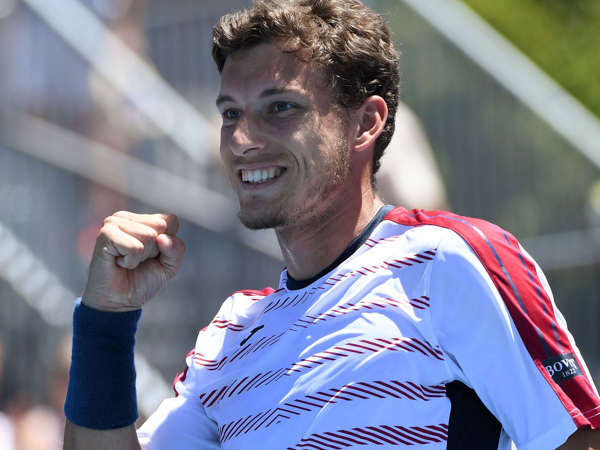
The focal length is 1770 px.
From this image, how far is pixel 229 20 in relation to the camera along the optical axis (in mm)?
4898

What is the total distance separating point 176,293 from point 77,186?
0.97m

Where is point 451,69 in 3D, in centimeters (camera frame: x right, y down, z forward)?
(117, -121, 1369)

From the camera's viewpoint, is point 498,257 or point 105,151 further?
point 105,151

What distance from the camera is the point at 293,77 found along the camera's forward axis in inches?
179

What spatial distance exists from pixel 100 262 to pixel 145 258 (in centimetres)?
13

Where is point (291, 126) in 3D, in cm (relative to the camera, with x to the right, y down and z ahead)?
(-2, -25, 453)

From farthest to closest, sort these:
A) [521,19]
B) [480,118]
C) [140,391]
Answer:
[521,19] → [480,118] → [140,391]

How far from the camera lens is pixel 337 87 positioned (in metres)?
4.63

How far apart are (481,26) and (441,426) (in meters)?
10.8

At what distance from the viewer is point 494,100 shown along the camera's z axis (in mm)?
13609

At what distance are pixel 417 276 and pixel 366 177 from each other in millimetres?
831

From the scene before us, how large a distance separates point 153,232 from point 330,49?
664 mm

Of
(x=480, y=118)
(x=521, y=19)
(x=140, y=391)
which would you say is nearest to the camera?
(x=140, y=391)

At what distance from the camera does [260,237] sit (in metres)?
11.7

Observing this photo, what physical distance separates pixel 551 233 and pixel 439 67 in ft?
5.22

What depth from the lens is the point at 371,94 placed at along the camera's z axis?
4837 millimetres

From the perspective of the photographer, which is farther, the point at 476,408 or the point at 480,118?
the point at 480,118

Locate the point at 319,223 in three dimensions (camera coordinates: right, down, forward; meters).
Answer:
(0.05, 0.00, 4.61)

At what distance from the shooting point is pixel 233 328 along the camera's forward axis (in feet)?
16.2

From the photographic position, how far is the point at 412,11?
13.6 meters

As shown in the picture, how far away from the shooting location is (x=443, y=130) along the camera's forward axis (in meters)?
13.8

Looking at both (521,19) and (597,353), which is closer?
(597,353)
